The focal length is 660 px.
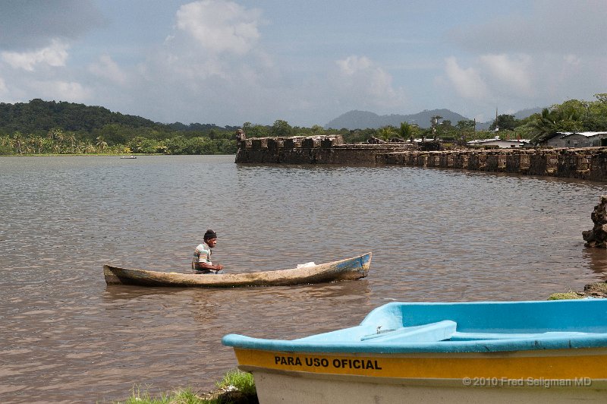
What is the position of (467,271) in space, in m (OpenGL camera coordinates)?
(4.10, -1.74, -16.66)

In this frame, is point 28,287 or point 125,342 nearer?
point 125,342

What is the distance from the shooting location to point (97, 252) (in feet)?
68.2

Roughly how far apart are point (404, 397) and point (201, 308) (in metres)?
7.80

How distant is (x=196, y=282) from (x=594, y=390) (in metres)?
9.98

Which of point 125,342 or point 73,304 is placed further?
point 73,304

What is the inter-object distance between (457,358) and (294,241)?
17.3 m

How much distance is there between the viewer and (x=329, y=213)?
105ft

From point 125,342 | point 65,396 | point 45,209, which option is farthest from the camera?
point 45,209

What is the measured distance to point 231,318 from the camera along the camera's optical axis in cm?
1216

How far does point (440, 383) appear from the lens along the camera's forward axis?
18.2ft

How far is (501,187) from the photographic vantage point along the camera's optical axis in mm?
46656

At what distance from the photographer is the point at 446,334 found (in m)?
7.14

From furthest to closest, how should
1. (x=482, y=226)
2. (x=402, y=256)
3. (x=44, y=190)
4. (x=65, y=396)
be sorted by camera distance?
(x=44, y=190) → (x=482, y=226) → (x=402, y=256) → (x=65, y=396)

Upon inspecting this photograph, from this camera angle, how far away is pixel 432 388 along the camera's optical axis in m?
5.59

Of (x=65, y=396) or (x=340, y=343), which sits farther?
(x=65, y=396)

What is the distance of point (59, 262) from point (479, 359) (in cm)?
1584

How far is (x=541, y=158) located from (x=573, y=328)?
174 feet

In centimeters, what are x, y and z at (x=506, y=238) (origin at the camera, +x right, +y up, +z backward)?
(679, -123, -2225)

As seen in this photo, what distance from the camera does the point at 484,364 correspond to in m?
5.40

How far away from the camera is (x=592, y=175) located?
161 feet

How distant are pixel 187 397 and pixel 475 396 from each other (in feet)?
10.3

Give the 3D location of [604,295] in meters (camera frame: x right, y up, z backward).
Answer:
(4.98, -1.55, -11.01)
